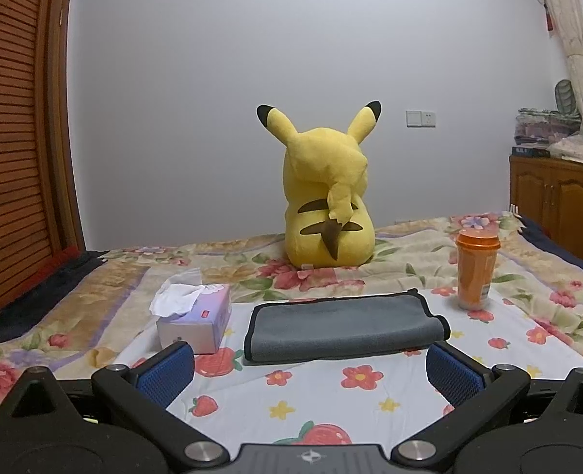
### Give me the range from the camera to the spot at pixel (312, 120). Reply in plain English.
From the lens, the spot at pixel (312, 120) is about 1833 mm away.

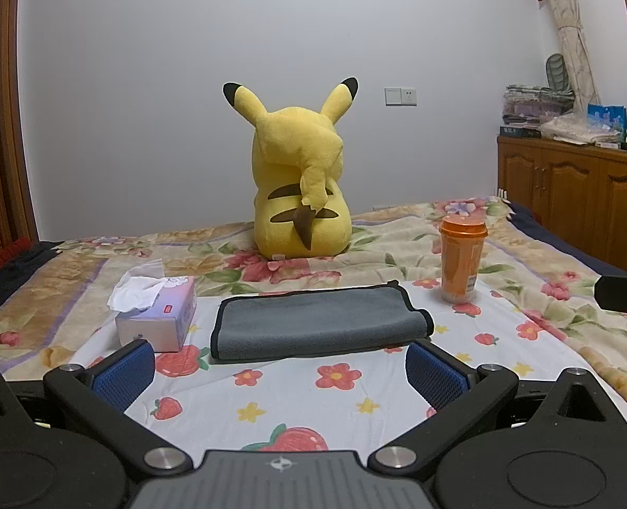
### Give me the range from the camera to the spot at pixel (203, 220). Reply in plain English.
From the lens, the spot at pixel (203, 220) is about 1896 mm away.

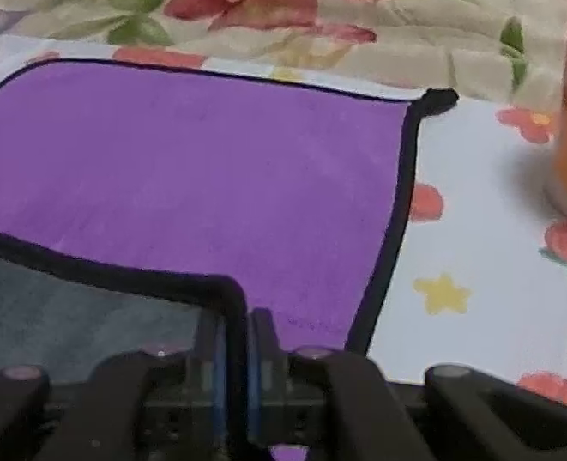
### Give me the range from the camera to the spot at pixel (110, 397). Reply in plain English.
From the lens, the spot at pixel (110, 397) is about 83 mm away.

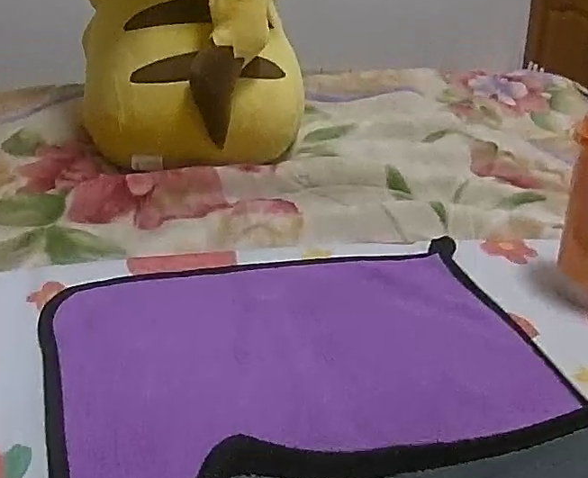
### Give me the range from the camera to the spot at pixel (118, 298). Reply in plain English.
From the lens, the spot at pixel (118, 298) is about 411 mm away.

